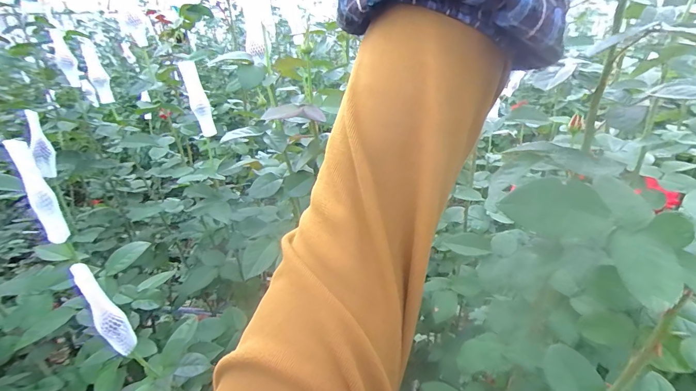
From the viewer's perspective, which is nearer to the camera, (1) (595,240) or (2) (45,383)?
(1) (595,240)

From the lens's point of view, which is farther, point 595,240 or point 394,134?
point 595,240

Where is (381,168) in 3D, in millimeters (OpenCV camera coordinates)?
(14, -11, 151)

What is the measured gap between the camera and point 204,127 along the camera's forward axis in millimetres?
517

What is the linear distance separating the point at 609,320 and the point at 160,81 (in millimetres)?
659

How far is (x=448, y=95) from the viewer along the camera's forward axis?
14.5 centimetres

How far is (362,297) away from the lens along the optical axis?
0.147 metres

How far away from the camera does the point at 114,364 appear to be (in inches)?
15.07

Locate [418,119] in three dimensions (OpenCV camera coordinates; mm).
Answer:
(29, -32, 147)

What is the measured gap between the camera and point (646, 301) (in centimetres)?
17.9

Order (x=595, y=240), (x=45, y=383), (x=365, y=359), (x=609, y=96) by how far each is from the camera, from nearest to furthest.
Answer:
(x=365, y=359) < (x=595, y=240) < (x=609, y=96) < (x=45, y=383)

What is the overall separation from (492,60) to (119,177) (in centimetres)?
79.1

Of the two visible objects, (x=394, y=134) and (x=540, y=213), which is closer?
(x=394, y=134)

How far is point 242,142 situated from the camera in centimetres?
82.3

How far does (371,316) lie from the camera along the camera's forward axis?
0.483ft

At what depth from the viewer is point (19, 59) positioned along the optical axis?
68.1 cm

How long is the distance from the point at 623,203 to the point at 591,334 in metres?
0.125

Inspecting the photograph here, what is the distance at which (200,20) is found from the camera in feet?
2.607

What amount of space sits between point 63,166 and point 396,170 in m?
0.770

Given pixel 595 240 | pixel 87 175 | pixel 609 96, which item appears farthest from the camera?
pixel 87 175

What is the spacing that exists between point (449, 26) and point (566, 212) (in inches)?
5.70

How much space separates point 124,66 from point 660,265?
238.9cm

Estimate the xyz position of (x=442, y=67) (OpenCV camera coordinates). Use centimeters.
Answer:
(3.8, -5.1, 14.2)
